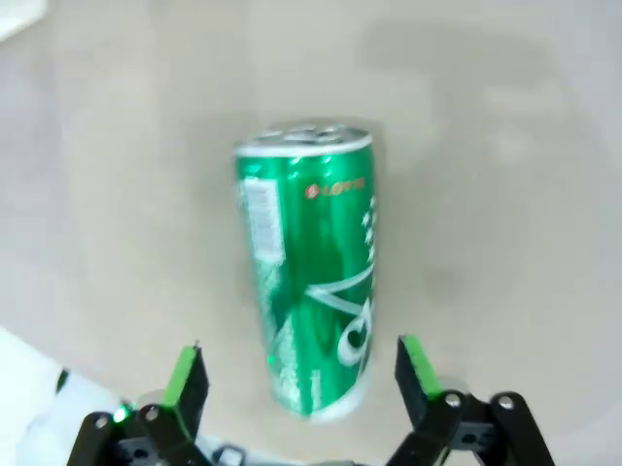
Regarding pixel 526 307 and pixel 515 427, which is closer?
pixel 515 427

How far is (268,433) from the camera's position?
25.4cm

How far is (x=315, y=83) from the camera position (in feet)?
0.454

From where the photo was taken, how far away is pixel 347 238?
11.9 cm

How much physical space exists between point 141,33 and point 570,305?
26.8 centimetres

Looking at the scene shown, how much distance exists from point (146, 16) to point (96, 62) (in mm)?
44

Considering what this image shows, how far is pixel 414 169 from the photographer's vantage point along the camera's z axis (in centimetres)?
14.4

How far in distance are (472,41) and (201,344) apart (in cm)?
23.4

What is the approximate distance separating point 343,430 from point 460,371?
0.101 metres

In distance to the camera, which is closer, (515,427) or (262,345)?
(515,427)

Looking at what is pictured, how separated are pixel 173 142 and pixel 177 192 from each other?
28 millimetres

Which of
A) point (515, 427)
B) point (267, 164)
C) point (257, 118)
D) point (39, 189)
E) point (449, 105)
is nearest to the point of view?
point (515, 427)

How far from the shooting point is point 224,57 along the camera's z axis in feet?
0.462

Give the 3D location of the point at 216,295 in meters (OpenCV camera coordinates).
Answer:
(-0.057, 0.033, 0.202)

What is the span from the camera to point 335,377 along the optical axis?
0.144 m

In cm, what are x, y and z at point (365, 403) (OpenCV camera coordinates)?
(3.6, 10.8, 21.3)

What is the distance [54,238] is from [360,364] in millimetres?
243

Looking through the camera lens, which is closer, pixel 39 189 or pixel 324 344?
pixel 324 344

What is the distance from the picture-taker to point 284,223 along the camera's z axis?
0.114 meters

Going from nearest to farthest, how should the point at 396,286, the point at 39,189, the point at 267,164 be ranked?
1. the point at 267,164
2. the point at 396,286
3. the point at 39,189

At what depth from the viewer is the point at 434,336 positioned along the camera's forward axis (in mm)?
178

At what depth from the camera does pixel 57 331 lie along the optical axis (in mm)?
282

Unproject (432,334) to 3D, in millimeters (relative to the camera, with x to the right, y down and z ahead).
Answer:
(66, 51, 178)
